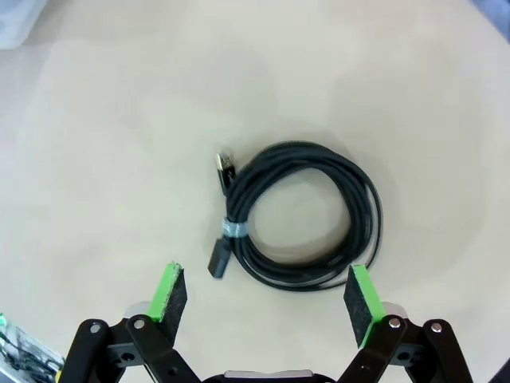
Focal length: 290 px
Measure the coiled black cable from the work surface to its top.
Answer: About 0.027 m.
